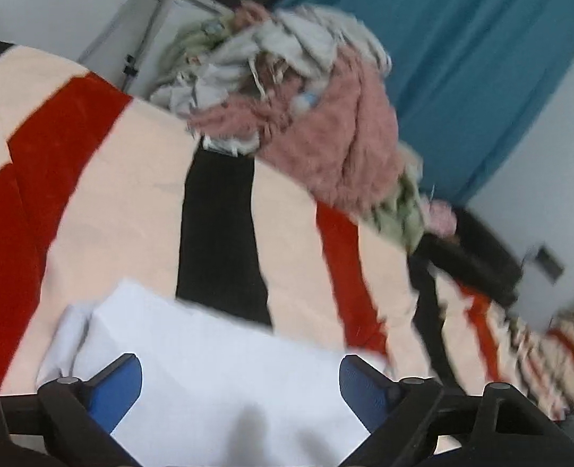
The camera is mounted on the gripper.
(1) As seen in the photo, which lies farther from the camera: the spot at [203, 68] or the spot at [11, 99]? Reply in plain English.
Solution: Between the spot at [11, 99] and the spot at [203, 68], the one that lies farther from the camera is the spot at [203, 68].
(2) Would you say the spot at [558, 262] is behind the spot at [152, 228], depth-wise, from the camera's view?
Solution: Yes
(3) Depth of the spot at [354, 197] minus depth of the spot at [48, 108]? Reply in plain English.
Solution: Subtracting the depth of the spot at [48, 108] from that of the spot at [354, 197] gives 35.6 in.
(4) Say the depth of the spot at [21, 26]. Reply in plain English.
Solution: The depth at the spot at [21, 26] is 47.1 in.
